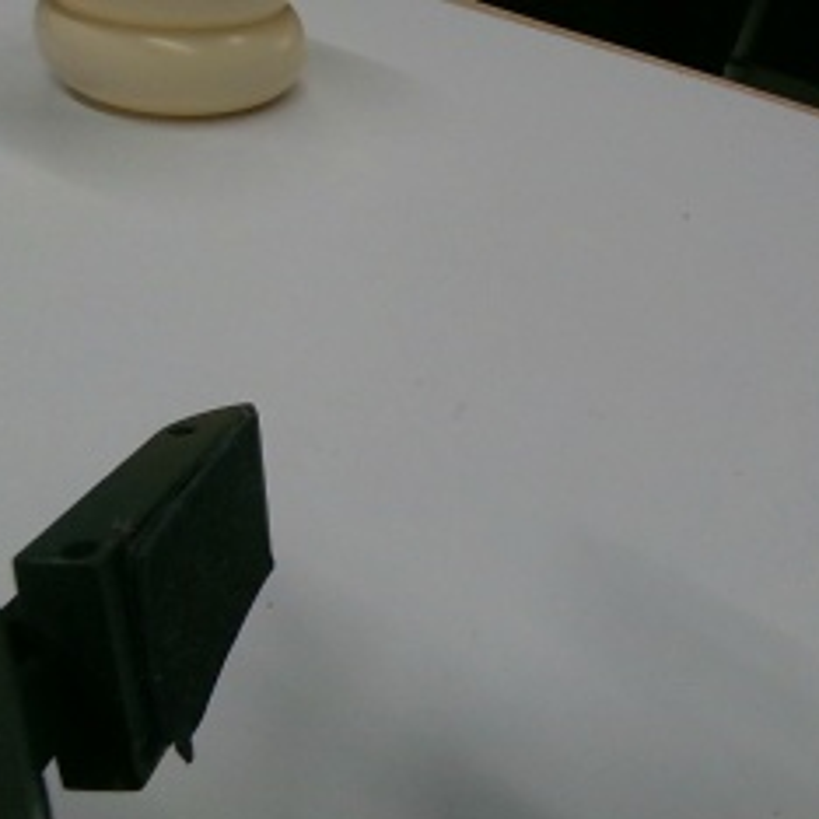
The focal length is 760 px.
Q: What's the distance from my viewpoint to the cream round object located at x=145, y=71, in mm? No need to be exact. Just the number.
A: 275
